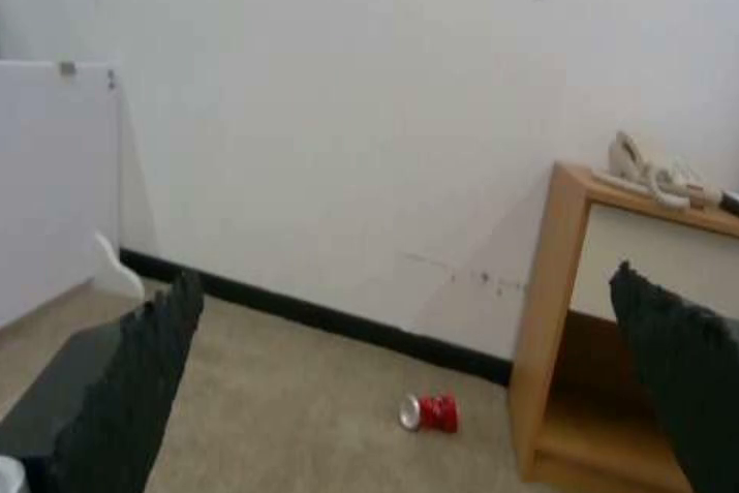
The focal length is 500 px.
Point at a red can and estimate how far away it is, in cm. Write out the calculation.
Location: (428, 412)
Edges: (399, 413), (458, 413)
Span in pixels = 458 - 399 = 59 px
Physical span: about 12.4 cm
Distance = focal length * physical span / span in pixels = 500 * 12.4 / 59 = 105.1 cm
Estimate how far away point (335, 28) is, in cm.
115.3
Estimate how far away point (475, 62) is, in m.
1.114
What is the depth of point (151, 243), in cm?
135.8
